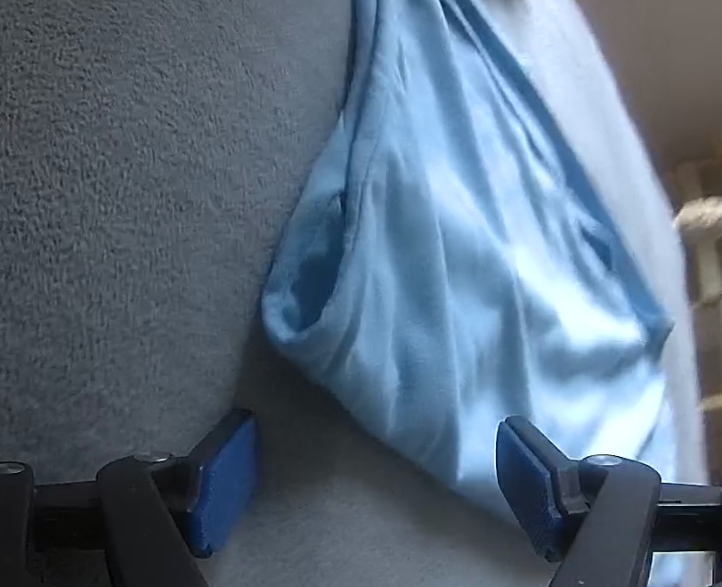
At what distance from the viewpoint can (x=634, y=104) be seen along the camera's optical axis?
1759 millimetres

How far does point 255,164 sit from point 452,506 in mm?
134

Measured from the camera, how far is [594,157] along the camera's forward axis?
62.3 cm

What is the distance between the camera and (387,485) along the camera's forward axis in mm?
198

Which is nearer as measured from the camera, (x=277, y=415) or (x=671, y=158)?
(x=277, y=415)

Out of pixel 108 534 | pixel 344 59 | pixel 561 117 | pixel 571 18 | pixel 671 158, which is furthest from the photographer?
pixel 671 158

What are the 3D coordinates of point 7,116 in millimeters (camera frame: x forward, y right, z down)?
(118, -72, -35)

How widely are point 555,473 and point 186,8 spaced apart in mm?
152

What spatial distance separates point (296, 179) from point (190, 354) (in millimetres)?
72

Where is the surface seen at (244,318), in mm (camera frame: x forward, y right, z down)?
(165, -29, 6)

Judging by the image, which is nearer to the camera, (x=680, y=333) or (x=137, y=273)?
(x=137, y=273)

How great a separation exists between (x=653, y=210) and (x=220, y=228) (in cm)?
90.1

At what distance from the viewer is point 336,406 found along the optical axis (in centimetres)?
18.7

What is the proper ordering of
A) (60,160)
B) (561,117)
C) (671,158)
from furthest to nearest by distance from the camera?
(671,158)
(561,117)
(60,160)

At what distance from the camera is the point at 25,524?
0.255ft

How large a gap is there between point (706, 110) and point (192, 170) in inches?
76.70

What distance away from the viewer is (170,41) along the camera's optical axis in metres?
0.164

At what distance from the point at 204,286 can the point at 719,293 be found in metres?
1.777

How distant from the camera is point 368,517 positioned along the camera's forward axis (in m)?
0.186

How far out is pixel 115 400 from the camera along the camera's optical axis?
128mm

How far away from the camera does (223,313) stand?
0.160 m

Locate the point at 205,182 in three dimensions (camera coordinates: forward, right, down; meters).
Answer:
(0.164, -0.039, -0.028)

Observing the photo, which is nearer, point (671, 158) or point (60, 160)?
point (60, 160)
